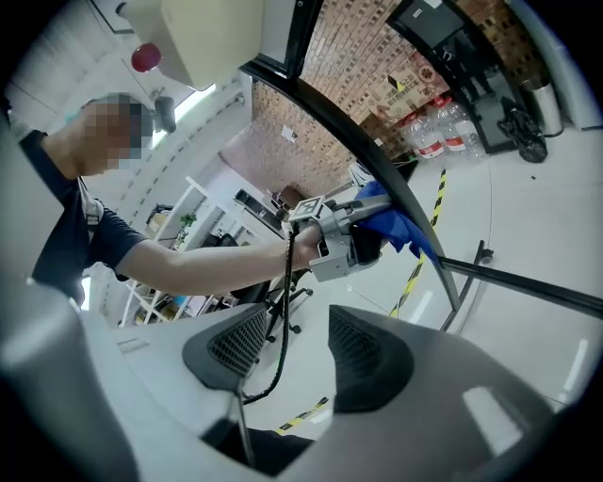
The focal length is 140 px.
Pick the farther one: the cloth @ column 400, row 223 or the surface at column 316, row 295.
The surface at column 316, row 295
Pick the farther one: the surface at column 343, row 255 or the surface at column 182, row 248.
The surface at column 182, row 248
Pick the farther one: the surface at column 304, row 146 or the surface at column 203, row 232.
The surface at column 304, row 146
